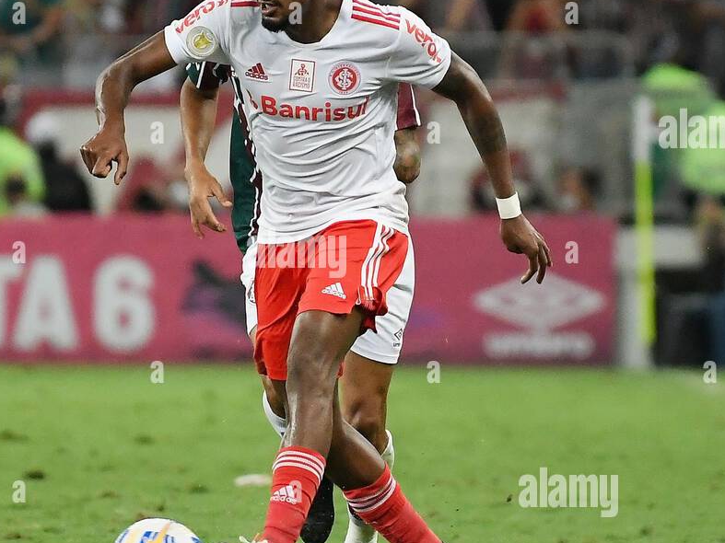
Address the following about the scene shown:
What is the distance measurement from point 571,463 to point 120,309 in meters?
6.94

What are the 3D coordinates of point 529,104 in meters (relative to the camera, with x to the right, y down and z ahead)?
(1.60, -1.60, 18.29)

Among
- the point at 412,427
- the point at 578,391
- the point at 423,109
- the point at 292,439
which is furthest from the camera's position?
the point at 423,109

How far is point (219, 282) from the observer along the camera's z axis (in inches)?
675

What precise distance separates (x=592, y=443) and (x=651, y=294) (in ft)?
19.6

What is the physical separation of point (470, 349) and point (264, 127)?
10.6 meters

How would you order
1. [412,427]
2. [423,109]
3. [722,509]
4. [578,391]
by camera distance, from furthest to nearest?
[423,109] > [578,391] > [412,427] > [722,509]

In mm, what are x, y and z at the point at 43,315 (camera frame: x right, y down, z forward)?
(-2860, 392, 16970)

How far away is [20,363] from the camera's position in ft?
55.6

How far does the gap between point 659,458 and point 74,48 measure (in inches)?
358

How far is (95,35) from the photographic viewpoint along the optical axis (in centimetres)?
1869

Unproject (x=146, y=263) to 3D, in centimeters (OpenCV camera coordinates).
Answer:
(-196, -7, 1715)

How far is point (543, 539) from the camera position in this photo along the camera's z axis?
8.69 metres

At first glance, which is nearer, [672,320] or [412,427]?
[412,427]

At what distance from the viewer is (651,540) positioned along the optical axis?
8.65 m

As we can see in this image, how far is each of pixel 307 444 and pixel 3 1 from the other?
13.5m

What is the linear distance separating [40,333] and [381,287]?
34.6 feet

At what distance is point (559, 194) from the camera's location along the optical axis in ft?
60.4

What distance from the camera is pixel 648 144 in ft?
60.0

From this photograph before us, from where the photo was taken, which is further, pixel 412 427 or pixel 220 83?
pixel 412 427

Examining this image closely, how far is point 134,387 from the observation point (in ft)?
49.5

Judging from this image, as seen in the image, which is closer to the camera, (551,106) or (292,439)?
(292,439)

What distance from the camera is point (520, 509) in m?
9.64
